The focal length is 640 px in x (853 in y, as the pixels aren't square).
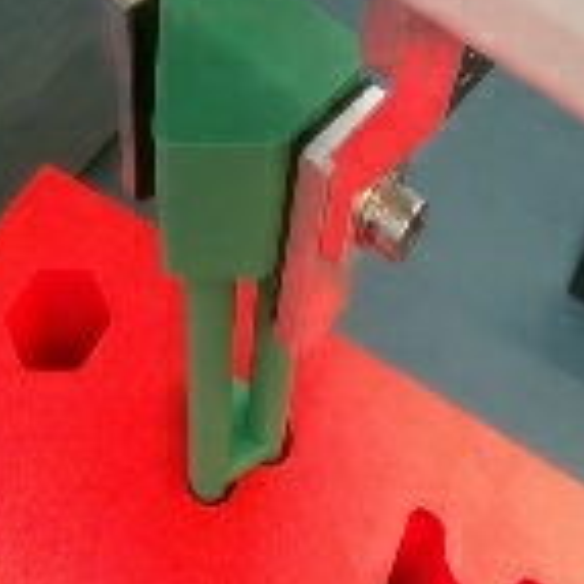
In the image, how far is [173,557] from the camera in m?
0.174

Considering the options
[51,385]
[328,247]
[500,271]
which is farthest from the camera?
[500,271]

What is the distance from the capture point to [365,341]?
28.4 cm

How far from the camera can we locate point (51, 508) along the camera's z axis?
17.5 centimetres

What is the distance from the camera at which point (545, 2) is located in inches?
2.92

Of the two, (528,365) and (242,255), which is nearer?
(242,255)

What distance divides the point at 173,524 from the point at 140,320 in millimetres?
57

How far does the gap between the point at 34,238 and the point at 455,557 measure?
16.1 cm

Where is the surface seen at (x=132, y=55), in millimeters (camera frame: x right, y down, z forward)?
(-32, -36, 130)

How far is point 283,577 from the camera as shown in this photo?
6.92 inches

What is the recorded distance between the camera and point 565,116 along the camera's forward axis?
0.376 metres

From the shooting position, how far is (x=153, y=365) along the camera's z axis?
20.4 cm

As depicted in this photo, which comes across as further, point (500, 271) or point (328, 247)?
point (500, 271)

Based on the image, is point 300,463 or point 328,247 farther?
point 300,463

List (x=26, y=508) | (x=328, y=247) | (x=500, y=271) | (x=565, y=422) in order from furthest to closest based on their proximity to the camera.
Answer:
(x=500, y=271) > (x=565, y=422) > (x=26, y=508) > (x=328, y=247)

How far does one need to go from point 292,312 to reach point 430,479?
0.085m

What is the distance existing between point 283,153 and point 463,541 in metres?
0.115

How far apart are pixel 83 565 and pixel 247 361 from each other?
7.2cm

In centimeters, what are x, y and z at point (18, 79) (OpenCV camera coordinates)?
(-12.5, -7.4, 28.4)

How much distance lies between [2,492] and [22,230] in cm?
8.0

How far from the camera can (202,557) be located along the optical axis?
0.175 meters

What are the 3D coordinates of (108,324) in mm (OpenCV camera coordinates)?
(-65, 9, 221)

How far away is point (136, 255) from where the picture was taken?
22.6 cm
